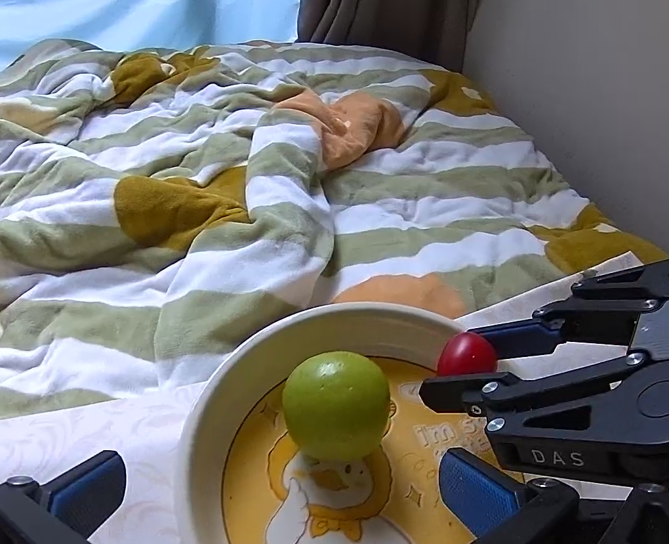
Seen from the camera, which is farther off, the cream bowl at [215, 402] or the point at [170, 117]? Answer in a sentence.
In terms of distance to the camera, between the cream bowl at [215, 402] and the point at [170, 117] the larger belongs to the point at [170, 117].

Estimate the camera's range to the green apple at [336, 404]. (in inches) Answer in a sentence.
Seen from the camera, the green apple at [336, 404] lies at a depth of 8 inches.

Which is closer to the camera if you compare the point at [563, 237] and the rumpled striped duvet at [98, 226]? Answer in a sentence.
Measured from the camera, the closer of the point at [563, 237] and the rumpled striped duvet at [98, 226] is the rumpled striped duvet at [98, 226].

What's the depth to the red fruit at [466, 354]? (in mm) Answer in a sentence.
The red fruit at [466, 354] appears at a camera distance of 220 millimeters.

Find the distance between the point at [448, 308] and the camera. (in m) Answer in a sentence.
Looking through the camera, the point at [448, 308] is about 0.51 meters away.

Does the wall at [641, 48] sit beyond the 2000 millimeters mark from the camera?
No

